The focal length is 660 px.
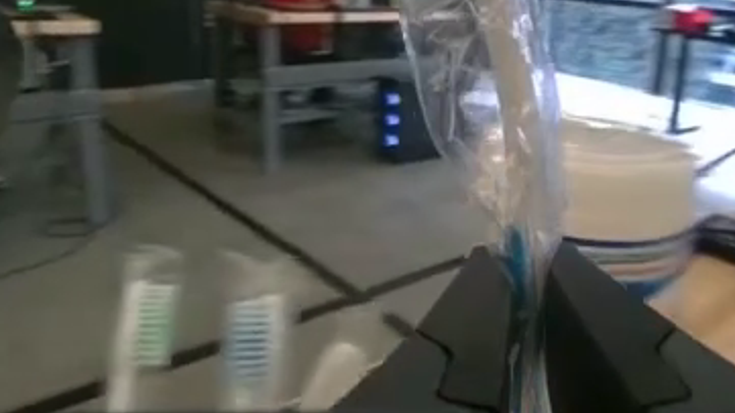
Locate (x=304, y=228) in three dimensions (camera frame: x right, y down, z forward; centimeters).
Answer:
(-27.5, 9.7, 310.1)

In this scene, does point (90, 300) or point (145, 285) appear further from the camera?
point (90, 300)

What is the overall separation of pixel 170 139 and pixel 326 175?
1.264 meters

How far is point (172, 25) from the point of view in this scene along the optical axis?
4.603 m

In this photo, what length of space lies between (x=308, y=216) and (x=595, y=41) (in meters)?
3.120

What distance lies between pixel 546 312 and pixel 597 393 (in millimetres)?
20

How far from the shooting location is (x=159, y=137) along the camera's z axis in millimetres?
4520

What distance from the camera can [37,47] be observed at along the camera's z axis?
298.7 cm

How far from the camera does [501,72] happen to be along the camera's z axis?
8.6 cm

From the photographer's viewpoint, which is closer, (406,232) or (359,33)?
(406,232)

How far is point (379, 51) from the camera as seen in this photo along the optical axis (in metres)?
4.047

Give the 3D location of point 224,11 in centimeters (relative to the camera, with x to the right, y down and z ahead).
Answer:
(-79.3, -111.0, 381.2)

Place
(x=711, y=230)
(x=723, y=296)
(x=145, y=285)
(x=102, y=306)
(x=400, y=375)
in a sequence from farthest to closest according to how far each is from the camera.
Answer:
(x=102, y=306) → (x=711, y=230) → (x=723, y=296) → (x=145, y=285) → (x=400, y=375)

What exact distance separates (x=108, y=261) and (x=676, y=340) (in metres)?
2.934

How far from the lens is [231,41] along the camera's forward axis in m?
4.115

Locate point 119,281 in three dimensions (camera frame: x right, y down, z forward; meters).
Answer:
(-0.907, 0.273, 2.636)

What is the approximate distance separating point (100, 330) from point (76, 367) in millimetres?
195

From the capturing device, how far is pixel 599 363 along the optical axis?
67mm

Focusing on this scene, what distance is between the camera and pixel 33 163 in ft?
11.536

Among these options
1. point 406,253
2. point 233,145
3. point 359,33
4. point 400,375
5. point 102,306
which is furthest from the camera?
point 233,145

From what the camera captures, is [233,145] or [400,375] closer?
[400,375]

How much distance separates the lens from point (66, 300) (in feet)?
8.236

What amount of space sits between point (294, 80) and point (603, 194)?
11.782 feet
